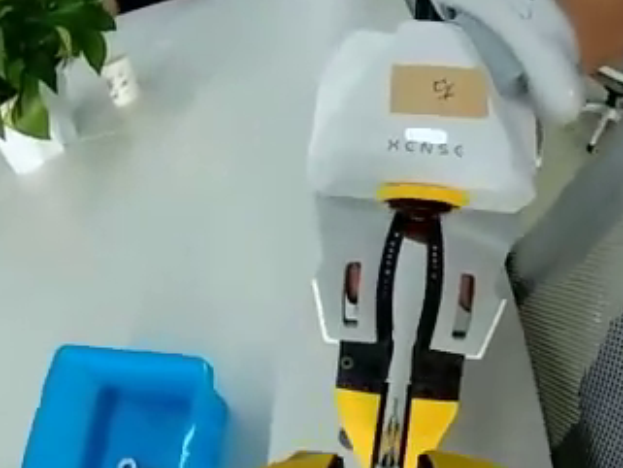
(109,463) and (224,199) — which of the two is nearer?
(109,463)

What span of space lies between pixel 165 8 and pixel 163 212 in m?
1.258

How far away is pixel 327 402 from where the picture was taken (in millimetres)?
240

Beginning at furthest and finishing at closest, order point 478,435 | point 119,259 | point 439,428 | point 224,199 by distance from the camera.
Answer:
point 224,199, point 119,259, point 478,435, point 439,428

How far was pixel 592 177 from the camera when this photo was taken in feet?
0.752

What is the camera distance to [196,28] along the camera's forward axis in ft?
3.055

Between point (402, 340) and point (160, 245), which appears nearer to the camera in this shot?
point (402, 340)

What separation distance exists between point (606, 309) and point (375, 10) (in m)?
0.868

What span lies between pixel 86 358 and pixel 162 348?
6.5 cm

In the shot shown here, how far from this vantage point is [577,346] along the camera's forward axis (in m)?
0.229

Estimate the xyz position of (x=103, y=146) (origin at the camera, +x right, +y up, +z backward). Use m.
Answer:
(-0.304, 0.129, -0.531)

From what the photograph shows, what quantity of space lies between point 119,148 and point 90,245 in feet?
0.619

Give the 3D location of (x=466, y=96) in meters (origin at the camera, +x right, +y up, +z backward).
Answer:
(0.037, 0.035, -0.093)

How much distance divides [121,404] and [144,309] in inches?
3.29

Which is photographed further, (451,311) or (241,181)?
(241,181)

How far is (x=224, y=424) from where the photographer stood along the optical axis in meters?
0.231

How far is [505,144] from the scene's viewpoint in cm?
9.1

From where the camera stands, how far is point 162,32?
0.988 metres

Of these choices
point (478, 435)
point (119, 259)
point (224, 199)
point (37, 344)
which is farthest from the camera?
point (224, 199)

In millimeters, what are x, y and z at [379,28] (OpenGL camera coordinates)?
(122, 419, -748)

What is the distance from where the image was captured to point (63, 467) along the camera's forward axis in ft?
0.660

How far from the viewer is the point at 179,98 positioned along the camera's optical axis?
0.600 m
